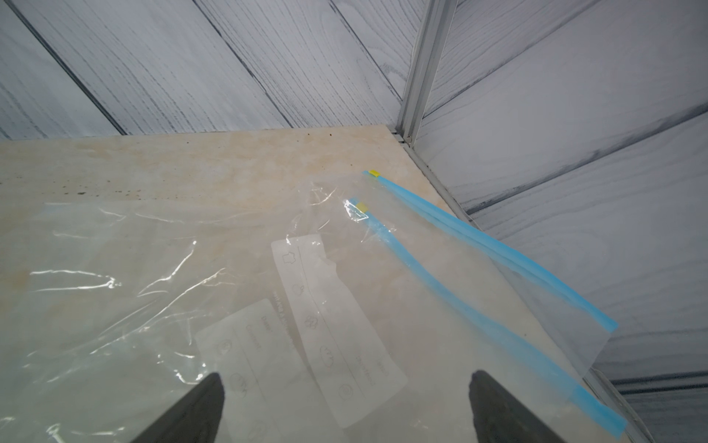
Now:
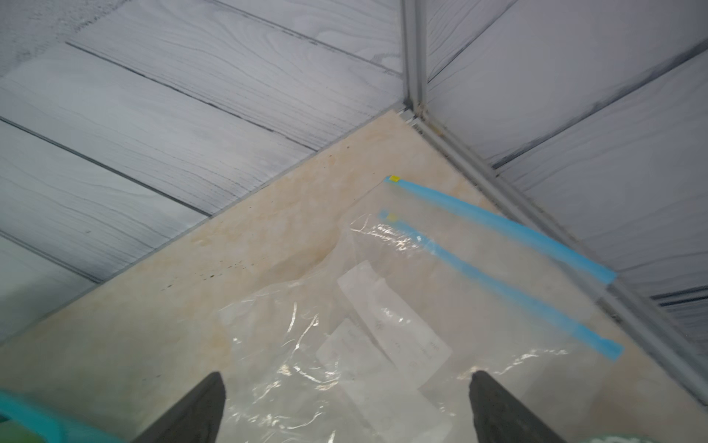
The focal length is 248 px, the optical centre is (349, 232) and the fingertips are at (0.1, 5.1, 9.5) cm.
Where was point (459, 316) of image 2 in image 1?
[422, 338]
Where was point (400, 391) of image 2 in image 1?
[315, 426]
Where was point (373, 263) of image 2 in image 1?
[325, 243]
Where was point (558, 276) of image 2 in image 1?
[536, 325]
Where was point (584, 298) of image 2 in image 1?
[566, 359]
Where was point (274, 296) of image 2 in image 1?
[162, 226]
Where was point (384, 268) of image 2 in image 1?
[337, 255]
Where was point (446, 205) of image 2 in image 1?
[425, 212]
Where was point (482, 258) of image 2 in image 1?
[455, 280]
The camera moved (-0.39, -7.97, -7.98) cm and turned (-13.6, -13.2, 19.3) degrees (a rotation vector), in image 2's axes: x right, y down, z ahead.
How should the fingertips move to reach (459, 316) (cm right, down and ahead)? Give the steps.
Same point in image 1: (422, 338)
Lens distortion: small
Without the rotation = (422, 338) rotated by (13.6, 13.2, -19.3) degrees = (506, 242)
Parallax in y = 242 - 316 = -74 px
Pixels from centre = 242 - 232 = 10 px
Depth = (focal length * move down - pixels from centre * move ahead) / parallax = (248 * (-7.97) - 10 * (-7.98)) / (-74) = (-1976.56 - (-79.8)) / (-74) = -1896.76 / (-74) = 25.6 cm
Right of the camera ~ 11.5 cm
Down from the camera ~ 8.0 cm
Offset = (right, down, depth) - fingertips = (11.5, 8.0, 25.6) - (0.1, 5.1, 9.5) = (11.4, 2.9, 16.1) cm
Would the fingertips close on that exact spot? no
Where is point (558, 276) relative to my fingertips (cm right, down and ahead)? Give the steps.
Same point in image 1: (536, 325)
Lens distortion: small
Without the rotation = (536, 325) rotated by (13.6, 13.2, -19.3) degrees = (653, 187)
Parallax in x = 653 - 558 = 95 px
Pixels from centre = 653 - 349 = 304 px
Depth = (focal length * move right - pixels from centre * move ahead) / parallax = (248 * (-0.39) - 304 * (-7.98)) / 95 = (-96.72 - (-2425.92)) / 95 = 2329.2 / 95 = 24.5 cm
Right of the camera ~ 20.8 cm
Down from the camera ~ 4.0 cm
Offset = (right, down, depth) - fingertips = (20.8, 4.0, 24.5) - (0.1, 5.1, 9.5) = (20.7, -1.1, 15.0) cm
Would the fingertips close on that exact spot? no
